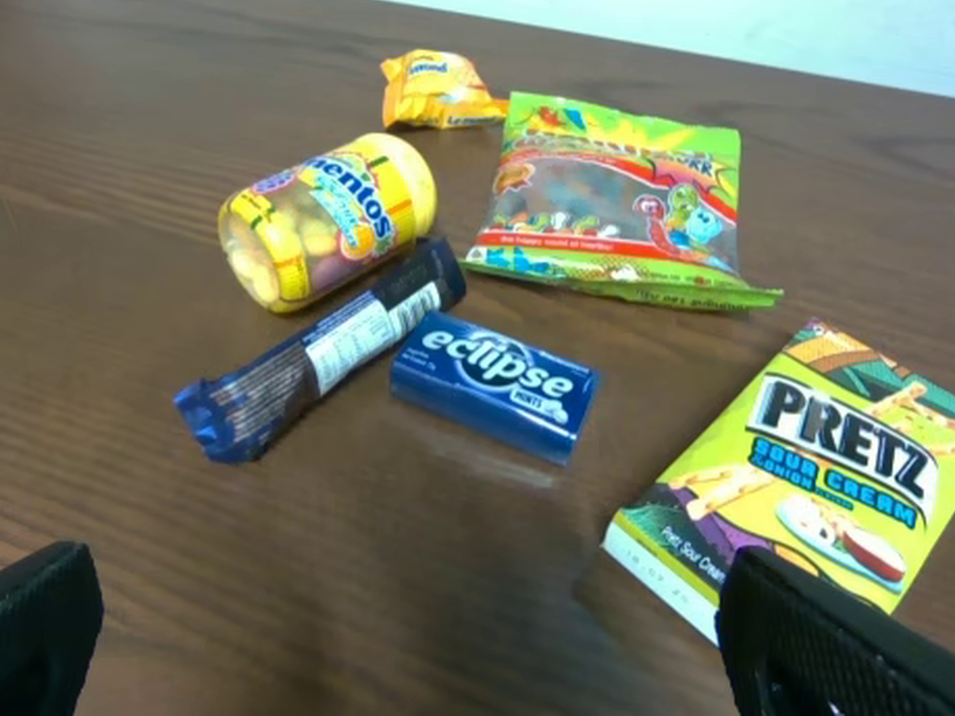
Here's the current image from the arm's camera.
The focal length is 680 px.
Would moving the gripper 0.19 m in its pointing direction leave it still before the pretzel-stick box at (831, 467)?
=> No
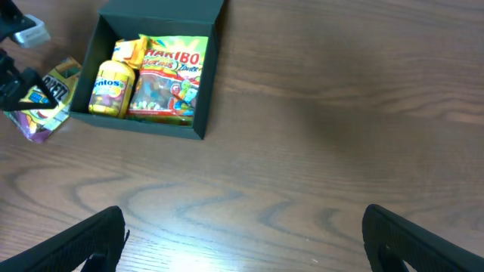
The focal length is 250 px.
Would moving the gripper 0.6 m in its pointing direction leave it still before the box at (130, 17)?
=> No
